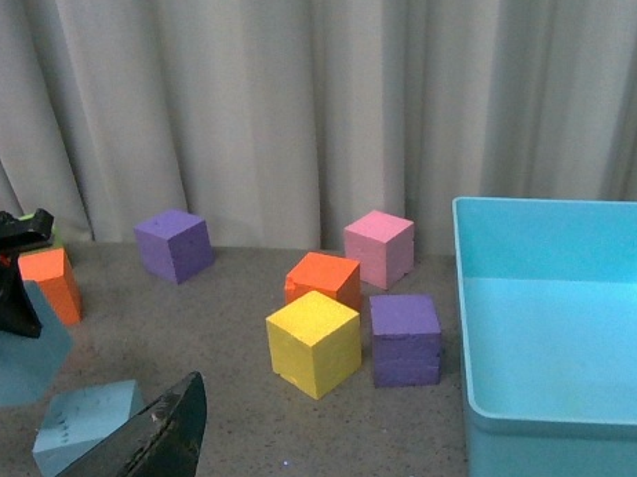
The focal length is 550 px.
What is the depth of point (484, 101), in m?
0.626
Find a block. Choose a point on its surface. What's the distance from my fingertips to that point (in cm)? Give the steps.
Where the fingertips would meet: at (419, 387), depth ~ 10.0 cm
Block: at (315, 346), depth ~ 45.3 cm
Forward = object depth - fingertip depth = 45.3 - 10.0 = 35.3 cm
Right of the fingertips ~ -5.8 cm
Down from the fingertips ~ 4.5 cm
Distance = sqrt(forward**2 + right**2 + down**2) = sqrt(35.3**2 + (-5.8)**2 + 4.5**2) = 36.1 cm
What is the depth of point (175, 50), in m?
0.627
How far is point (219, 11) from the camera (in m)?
0.581
